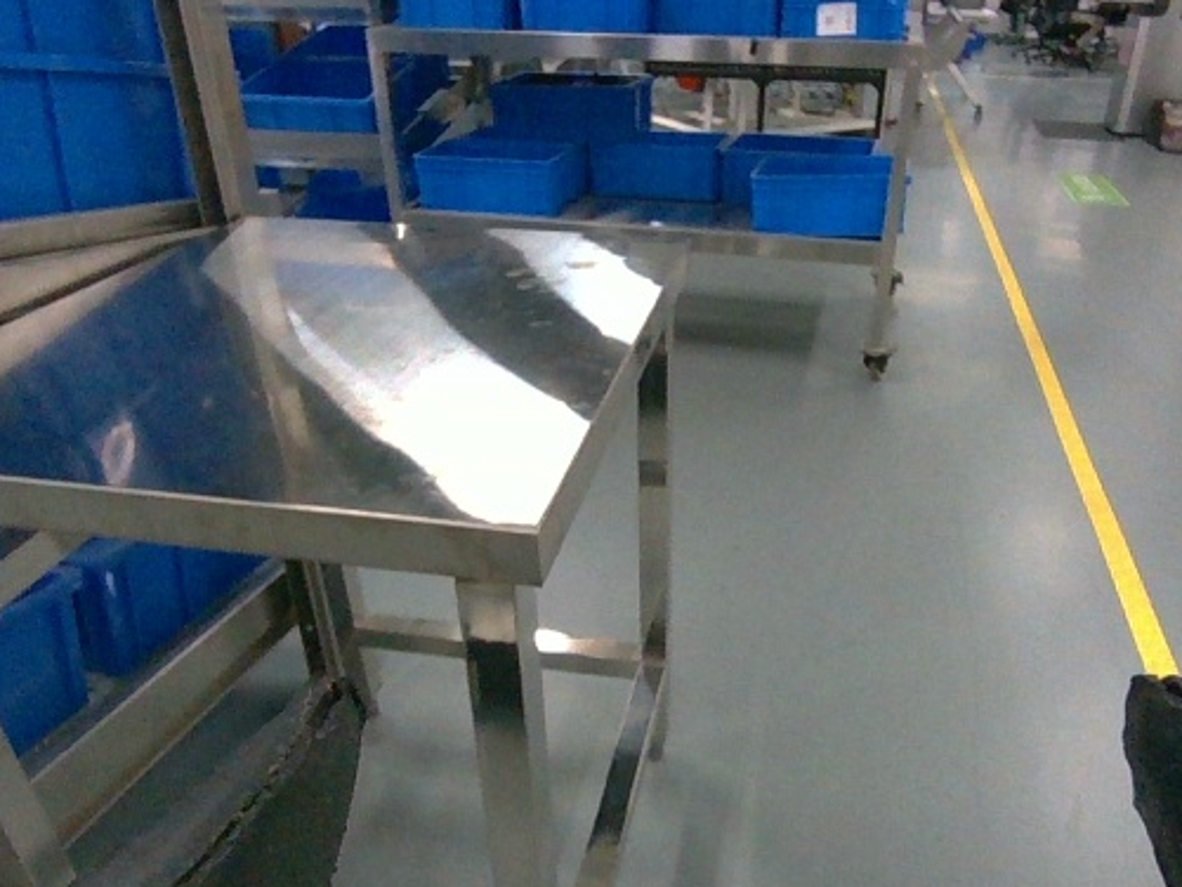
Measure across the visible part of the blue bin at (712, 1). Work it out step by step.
Real size ≈ 33.0 cm
Edge pixels: (657, 1), (777, 3)
Size in pixels = √((777 - 657)² + (3 - 1)²) = 120 px
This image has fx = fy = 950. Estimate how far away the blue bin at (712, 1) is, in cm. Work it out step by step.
Depth = focal length · real size / size in pixels = 950 · 33.0 / 120 = 261.2 cm
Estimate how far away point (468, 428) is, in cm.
65.9
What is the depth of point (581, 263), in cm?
101.9
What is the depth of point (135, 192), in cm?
112.1
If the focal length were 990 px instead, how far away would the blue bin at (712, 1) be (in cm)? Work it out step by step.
Depth = focal length · real size / size in pixels = 990 · 33.0 / 120 = 272.2 cm
